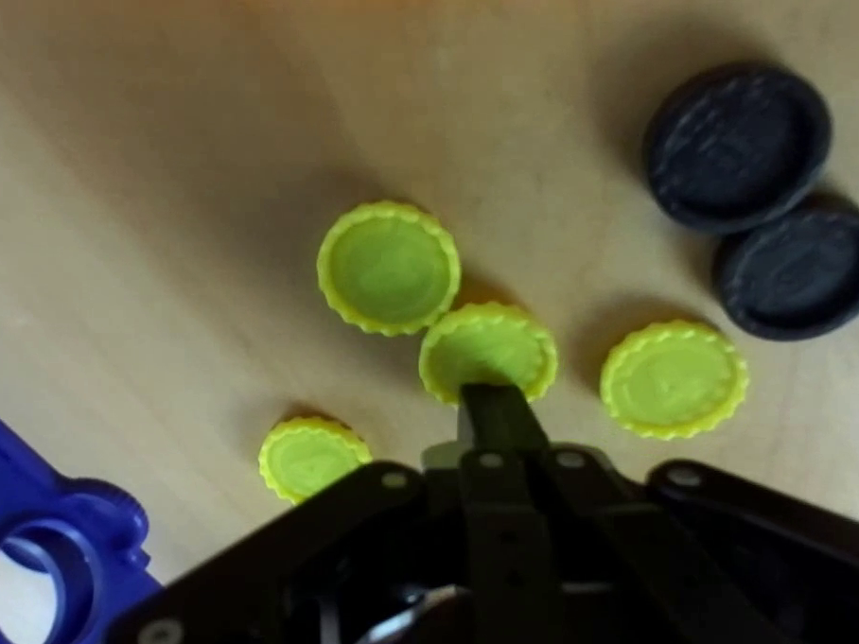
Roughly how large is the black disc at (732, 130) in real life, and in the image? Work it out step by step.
True size ≈ 3.1 cm
Edges: (712, 70), (763, 222)
Apparent size = √((763 - 712)² + (222 - 70)²) = 160 px
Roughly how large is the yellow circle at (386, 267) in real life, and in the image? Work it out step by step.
True size ≈ 3.1 cm
Edges: (325, 237), (452, 300)
Apparent size = √((452 - 325)² + (300 - 237)²) = 142 px
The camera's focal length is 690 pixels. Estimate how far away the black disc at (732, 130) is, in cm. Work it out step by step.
Depth = focal length · true size / apparent size = 690 · 3.1 / 160 = 13.4 cm
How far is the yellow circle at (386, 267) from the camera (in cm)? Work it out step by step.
Depth = focal length · true size / apparent size = 690 · 3.1 / 142 = 15.1 cm
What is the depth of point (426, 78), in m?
0.13
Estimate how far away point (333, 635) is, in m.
0.11
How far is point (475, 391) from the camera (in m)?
0.16
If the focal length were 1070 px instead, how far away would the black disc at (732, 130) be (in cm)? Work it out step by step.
Depth = focal length · true size / apparent size = 1070 · 3.1 / 160 = 20.7 cm
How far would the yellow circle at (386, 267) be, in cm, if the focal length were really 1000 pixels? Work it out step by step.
Depth = focal length · true size / apparent size = 1000 · 3.1 / 142 = 21.8 cm
